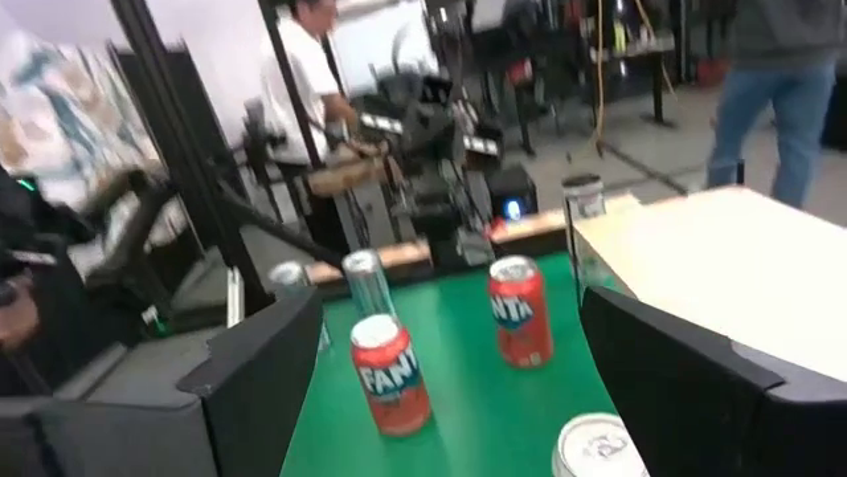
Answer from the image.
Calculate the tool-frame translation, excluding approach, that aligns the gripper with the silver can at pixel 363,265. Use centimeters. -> 6.7 cm to the left, 12.1 cm down
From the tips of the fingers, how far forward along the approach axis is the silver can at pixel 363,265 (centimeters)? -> 28.9 cm
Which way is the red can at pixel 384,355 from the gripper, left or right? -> left
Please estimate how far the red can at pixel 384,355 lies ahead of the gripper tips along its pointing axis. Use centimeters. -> 22.3 cm
